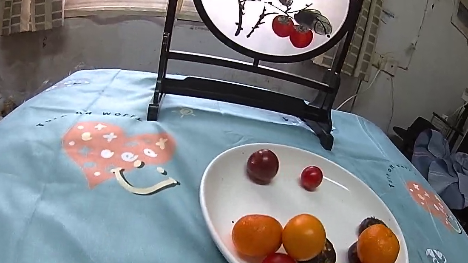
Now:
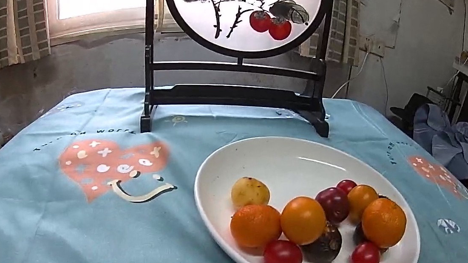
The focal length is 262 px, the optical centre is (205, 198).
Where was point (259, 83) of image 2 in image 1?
[271, 86]
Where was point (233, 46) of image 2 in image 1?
[252, 46]
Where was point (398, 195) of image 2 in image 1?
[393, 220]
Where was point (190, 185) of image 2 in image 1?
[195, 184]
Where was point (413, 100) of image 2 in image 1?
[417, 124]
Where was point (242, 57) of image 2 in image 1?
[259, 59]
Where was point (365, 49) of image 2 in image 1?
[377, 65]
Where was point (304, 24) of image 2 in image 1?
[326, 36]
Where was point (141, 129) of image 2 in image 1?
[148, 117]
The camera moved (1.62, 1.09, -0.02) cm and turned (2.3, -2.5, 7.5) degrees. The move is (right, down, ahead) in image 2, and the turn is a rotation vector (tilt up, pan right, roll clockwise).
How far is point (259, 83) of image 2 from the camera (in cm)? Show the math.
Match in image 1: (271, 86)
Lens distortion: too large to triangulate
Depth by eye ≈ 105.4 cm
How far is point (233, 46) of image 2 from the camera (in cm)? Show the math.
Match in image 1: (252, 46)
Lens distortion: too large to triangulate
Depth by eye ≈ 43.1 cm
